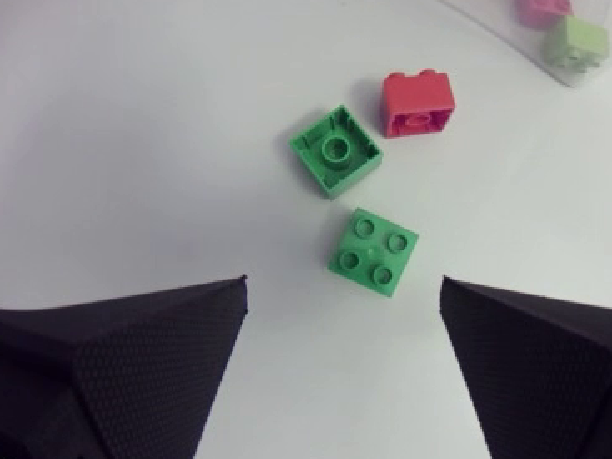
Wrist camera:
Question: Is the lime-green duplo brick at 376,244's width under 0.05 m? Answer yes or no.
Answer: yes

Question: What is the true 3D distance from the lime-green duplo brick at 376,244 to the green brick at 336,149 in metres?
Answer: 0.051 m

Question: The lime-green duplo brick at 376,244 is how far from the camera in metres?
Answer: 0.169 m

